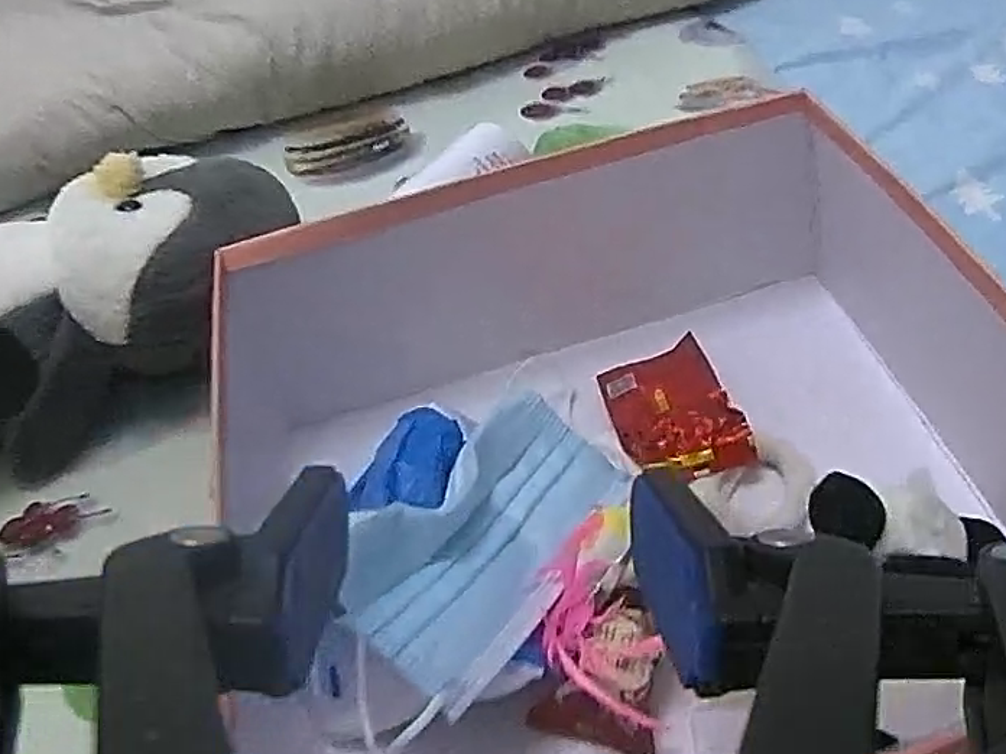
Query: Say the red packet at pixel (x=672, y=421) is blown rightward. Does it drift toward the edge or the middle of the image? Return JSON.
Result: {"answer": "the edge"}
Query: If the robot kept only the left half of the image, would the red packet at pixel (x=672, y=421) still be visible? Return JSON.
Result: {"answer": "no"}
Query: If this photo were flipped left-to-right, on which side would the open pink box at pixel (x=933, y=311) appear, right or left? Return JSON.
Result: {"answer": "left"}
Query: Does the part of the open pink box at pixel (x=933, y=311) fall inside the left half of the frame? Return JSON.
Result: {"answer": "no"}
